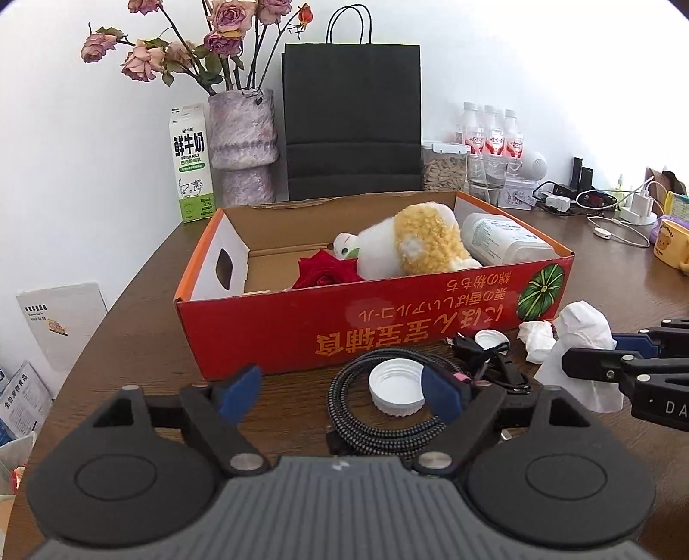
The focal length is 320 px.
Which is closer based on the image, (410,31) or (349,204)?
(349,204)

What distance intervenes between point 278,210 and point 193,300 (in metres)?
0.221

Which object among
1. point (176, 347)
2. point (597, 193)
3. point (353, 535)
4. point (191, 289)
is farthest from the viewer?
point (597, 193)

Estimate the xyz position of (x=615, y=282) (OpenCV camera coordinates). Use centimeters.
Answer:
(39.1, -0.9, 33.7)

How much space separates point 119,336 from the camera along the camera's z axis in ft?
0.887

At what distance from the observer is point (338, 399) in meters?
0.194

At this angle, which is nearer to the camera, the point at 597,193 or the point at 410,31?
the point at 410,31

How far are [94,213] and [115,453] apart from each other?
0.846m

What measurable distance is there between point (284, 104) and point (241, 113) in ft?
0.261

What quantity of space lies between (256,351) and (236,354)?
0.049 ft

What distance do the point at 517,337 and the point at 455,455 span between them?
0.236m

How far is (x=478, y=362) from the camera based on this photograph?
0.218 meters

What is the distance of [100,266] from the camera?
693 mm

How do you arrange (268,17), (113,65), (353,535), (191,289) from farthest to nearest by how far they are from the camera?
(113,65)
(268,17)
(191,289)
(353,535)

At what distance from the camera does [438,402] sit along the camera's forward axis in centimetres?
12.0

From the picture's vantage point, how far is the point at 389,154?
0.568 meters

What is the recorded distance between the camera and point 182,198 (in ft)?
1.841

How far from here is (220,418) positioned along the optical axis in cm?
7.5

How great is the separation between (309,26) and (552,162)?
728 millimetres

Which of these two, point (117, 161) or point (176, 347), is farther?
point (117, 161)

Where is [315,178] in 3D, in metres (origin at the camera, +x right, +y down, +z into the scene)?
(-0.050, -0.204, 0.573)

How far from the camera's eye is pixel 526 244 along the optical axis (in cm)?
25.5

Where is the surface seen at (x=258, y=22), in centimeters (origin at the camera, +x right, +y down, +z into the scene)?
(-13.7, -43.4, 37.7)
